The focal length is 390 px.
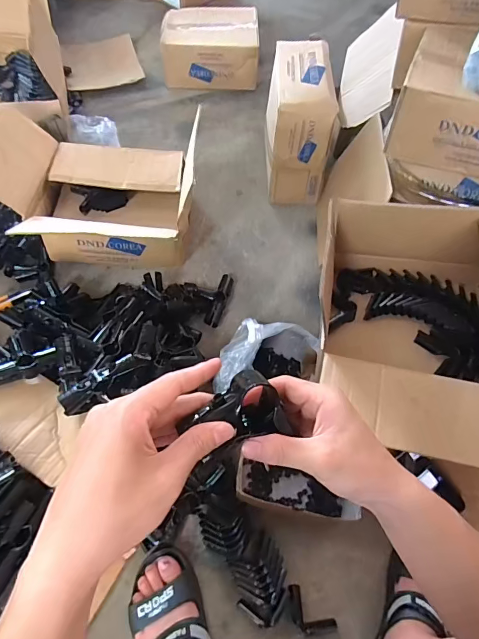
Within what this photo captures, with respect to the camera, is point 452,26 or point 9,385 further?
point 452,26

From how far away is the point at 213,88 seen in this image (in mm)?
1396

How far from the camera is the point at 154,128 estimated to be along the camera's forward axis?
1.287m

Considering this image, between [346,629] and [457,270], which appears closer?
[346,629]

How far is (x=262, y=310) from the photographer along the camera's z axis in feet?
3.081

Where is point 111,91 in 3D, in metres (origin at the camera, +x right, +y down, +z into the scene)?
(-0.453, -0.806, 1.372)

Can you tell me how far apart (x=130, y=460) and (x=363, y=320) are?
0.639 m

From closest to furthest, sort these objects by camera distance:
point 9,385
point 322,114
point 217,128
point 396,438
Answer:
point 396,438, point 9,385, point 322,114, point 217,128

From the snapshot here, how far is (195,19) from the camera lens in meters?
1.409

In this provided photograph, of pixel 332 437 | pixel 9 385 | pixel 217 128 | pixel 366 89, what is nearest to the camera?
pixel 332 437

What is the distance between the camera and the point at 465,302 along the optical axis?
77.3 cm

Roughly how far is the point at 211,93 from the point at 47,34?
0.533m

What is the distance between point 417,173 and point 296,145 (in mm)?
295

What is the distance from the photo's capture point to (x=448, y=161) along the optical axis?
0.779 metres

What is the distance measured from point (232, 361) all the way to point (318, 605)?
1.402 ft

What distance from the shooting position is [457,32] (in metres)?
0.825

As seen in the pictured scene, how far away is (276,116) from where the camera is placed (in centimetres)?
92.7

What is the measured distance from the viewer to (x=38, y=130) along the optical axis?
937 mm

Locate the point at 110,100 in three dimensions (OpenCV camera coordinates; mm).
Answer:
(-450, -765, 1357)

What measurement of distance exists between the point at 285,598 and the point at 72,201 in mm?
945

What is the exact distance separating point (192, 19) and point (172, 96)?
305mm

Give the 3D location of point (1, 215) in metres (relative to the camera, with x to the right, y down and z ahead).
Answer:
(-0.614, -0.270, 1.002)

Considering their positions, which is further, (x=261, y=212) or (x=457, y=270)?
(x=261, y=212)
